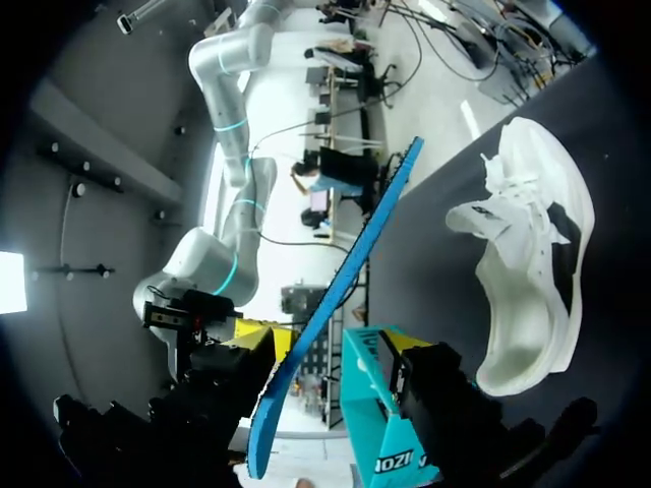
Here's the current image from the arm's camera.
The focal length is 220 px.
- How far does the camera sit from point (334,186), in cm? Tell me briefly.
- Point (334,186) is at a depth of 219.7 cm.
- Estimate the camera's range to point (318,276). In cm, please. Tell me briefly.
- From the lens, point (318,276) is about 316.6 cm away.
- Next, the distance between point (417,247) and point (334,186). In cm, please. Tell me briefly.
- The straight-line distance between point (417,247) and point (334,186) is 182.6 cm.
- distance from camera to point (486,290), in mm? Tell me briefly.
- Along the camera's viewing axis, point (486,290) is 158 mm out.
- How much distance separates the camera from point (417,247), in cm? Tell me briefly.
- Point (417,247) is at a depth of 49.9 cm.
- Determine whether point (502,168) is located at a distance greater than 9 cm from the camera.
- Yes.
